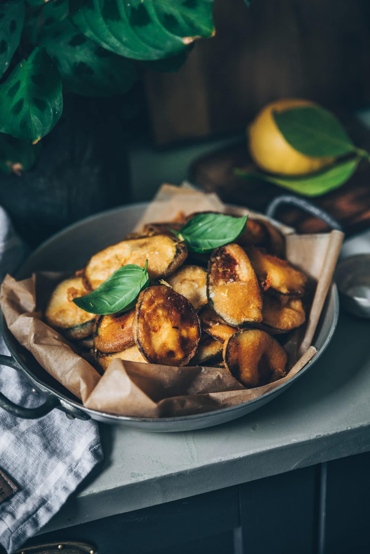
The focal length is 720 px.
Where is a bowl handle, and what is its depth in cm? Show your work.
Location: (304, 208)
Edges: (271, 200), (342, 227)
Size in pixels = √((342 - 271)² + (227 - 200)²) = 76 px
True size ≈ 6.0 cm
Distance from the camera = focal length · true size / size in pixels = 720 · 6.0 / 76 = 56.8 cm
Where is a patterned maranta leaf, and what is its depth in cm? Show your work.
Location: (86, 63)
Edges: (43, 34), (127, 89)
Size in pixels = √((127 - 43)² + (89 - 34)²) = 100 px
True size ≈ 6.9 cm
Distance from the camera = focal length · true size / size in pixels = 720 · 6.9 / 100 = 49.7 cm
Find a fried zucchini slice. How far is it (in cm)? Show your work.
Location: (137, 255)
Edges: (85, 269), (186, 247)
Size in pixels = √((186 - 85)² + (269 - 247)²) = 103 px
True size ≈ 7.1 cm
Distance from the camera = focal length · true size / size in pixels = 720 · 7.1 / 103 = 49.6 cm
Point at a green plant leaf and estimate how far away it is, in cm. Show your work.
Location: (311, 180)
Edges: (237, 174), (352, 174)
Size in pixels = 352 - 237 = 115 px
True size ≈ 10.4 cm
Distance from the camera = focal length · true size / size in pixels = 720 · 10.4 / 115 = 65.1 cm
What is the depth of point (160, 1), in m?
0.458
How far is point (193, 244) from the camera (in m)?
0.500
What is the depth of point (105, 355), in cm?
46.8
